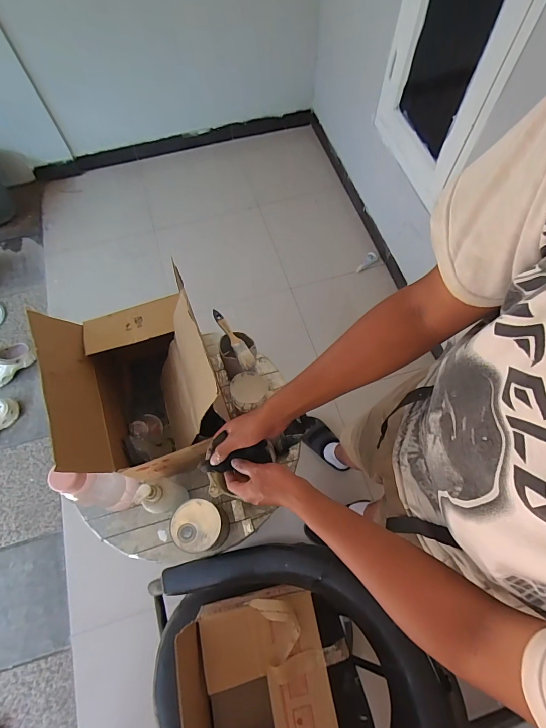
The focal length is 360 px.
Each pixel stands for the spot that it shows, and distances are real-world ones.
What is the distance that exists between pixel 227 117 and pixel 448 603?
8.685ft

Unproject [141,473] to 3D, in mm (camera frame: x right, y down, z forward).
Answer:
(-271, 229, 714)

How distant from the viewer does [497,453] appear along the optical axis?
26.5 cm

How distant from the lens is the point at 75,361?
72.3 centimetres

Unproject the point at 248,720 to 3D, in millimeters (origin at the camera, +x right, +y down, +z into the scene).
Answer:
(-53, 761, 699)

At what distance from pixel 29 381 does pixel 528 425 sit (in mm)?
2013

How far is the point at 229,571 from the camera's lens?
0.73 meters

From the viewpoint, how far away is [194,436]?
712mm

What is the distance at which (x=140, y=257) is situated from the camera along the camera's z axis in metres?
2.11

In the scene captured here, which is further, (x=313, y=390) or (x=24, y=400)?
(x=24, y=400)

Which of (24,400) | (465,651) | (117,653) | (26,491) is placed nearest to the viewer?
(465,651)

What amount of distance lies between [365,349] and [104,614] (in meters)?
1.43

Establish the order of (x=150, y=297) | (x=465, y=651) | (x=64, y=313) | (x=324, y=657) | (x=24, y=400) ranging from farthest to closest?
(x=150, y=297), (x=64, y=313), (x=24, y=400), (x=324, y=657), (x=465, y=651)

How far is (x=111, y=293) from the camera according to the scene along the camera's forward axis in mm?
2118

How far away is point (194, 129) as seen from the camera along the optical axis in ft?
7.57

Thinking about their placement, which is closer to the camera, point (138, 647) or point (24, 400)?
point (138, 647)

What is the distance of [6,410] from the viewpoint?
5.111 feet

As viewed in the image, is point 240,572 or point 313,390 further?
point 240,572

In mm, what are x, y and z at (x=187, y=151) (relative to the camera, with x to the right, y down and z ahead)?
(-551, -1358, 2416)

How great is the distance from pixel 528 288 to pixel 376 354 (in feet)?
0.66

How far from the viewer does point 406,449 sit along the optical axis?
49.9cm

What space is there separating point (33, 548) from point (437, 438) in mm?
1663

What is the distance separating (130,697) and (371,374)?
148.5 cm
